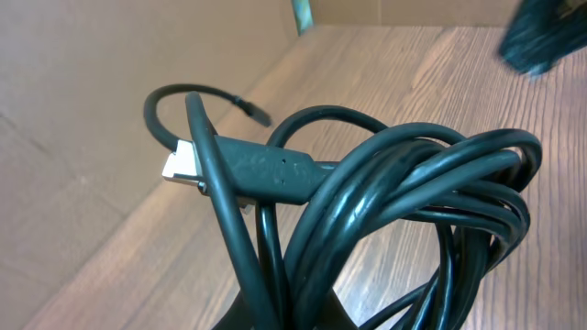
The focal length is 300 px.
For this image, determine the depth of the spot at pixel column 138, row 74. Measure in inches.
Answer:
20.1 in
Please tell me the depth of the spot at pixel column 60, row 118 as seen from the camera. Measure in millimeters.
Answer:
436 mm
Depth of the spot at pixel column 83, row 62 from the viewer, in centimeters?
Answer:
44.1 cm
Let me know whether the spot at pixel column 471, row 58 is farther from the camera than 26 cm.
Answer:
yes
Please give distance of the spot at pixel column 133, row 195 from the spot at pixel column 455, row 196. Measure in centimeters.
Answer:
59.3 cm
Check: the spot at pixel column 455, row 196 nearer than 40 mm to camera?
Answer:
no
